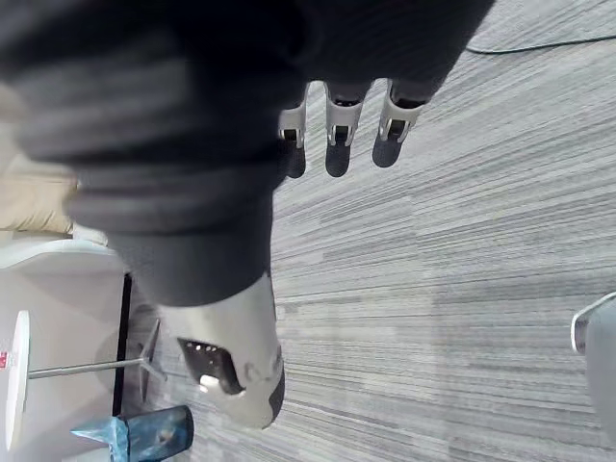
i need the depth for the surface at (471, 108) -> about 0.611m
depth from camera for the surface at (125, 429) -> about 1.137m
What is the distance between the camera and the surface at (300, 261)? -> about 0.917m
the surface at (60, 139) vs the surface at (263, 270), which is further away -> the surface at (263, 270)
